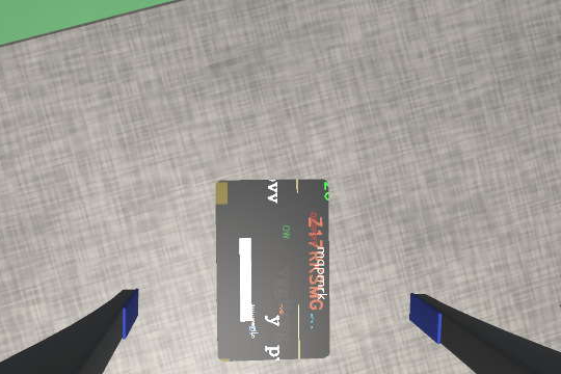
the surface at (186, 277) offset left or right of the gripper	Left 36mm.
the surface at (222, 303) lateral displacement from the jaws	Left 19mm.
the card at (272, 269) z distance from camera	211mm.
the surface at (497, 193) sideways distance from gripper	Right 115mm.
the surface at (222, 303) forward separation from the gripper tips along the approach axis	47mm.
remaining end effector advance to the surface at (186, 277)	48mm.
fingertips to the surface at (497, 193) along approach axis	55mm.
